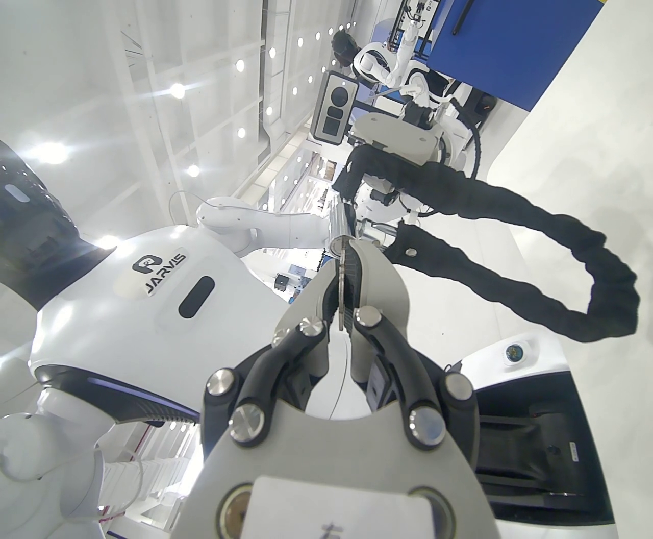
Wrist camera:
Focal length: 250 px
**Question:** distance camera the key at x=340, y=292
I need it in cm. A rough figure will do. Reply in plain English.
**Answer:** The depth of the key at x=340, y=292 is 11 centimeters.

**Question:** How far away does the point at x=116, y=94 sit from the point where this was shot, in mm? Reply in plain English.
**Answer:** In this image, the depth of the point at x=116, y=94 is roughly 2371 millimeters.

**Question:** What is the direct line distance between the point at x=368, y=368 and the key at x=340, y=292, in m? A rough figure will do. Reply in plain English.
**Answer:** Between the point at x=368, y=368 and the key at x=340, y=292, the distance is 0.04 meters.

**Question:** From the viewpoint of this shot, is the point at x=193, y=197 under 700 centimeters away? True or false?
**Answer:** True

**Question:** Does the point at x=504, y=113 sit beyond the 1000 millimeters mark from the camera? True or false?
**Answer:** True

